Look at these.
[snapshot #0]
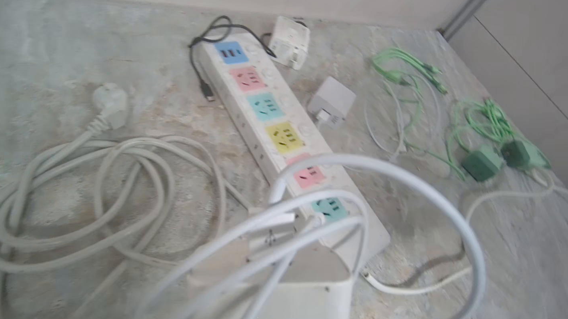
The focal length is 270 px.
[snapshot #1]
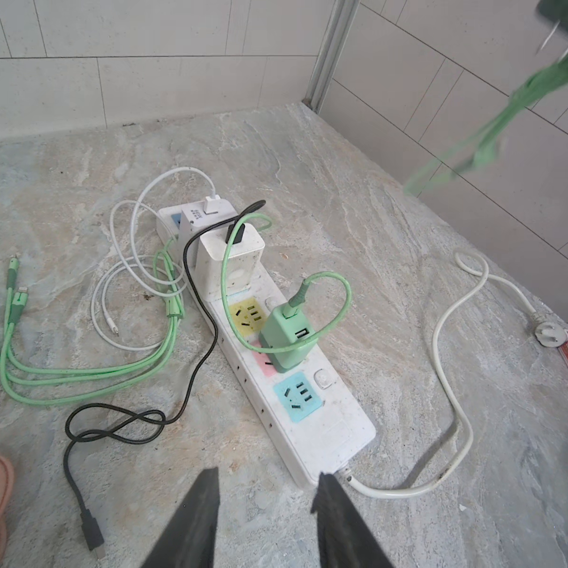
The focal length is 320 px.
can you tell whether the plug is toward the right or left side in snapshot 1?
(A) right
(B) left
A
